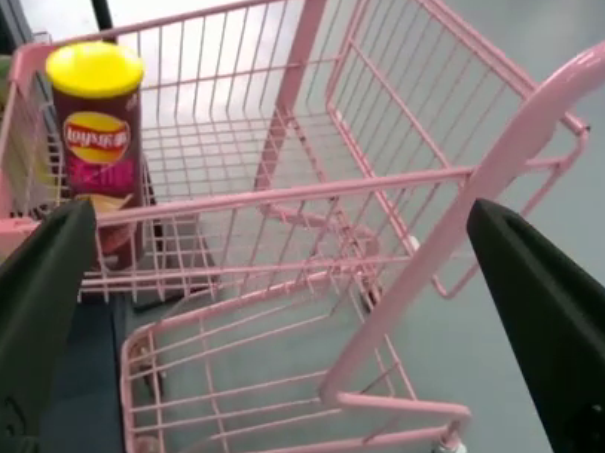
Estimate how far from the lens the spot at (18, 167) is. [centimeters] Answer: around 44.3 cm
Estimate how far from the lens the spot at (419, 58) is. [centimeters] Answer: around 195.3 cm
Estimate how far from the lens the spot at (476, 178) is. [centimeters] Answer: around 38.6 cm
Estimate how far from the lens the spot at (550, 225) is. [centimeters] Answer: around 146.9 cm
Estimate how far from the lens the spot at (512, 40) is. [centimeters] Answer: around 222.0 cm
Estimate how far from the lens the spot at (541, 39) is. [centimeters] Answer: around 224.4 cm
